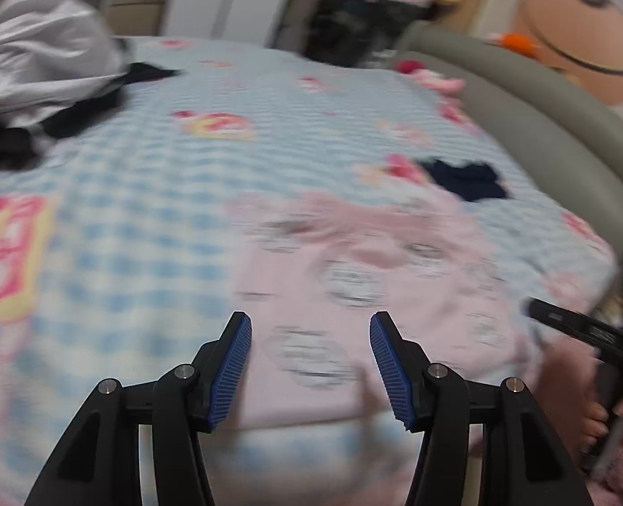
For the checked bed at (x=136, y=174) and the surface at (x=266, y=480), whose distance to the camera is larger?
the checked bed at (x=136, y=174)

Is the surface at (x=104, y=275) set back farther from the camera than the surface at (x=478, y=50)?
no

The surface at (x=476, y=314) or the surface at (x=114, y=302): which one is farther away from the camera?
the surface at (x=476, y=314)

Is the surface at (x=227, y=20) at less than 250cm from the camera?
yes

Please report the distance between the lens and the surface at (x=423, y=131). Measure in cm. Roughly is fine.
66cm

